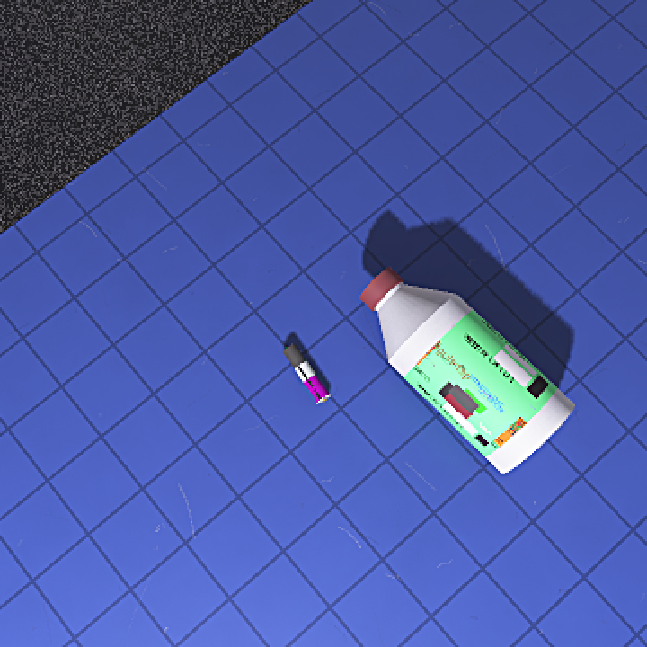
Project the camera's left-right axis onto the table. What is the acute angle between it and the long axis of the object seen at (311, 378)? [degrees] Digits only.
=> 56
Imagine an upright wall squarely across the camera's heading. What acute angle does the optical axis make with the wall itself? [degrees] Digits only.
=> 16
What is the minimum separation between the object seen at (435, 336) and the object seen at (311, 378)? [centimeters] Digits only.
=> 4.7
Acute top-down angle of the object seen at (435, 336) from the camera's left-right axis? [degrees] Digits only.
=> 45
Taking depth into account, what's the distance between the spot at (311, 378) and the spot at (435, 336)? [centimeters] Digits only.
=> 9.4
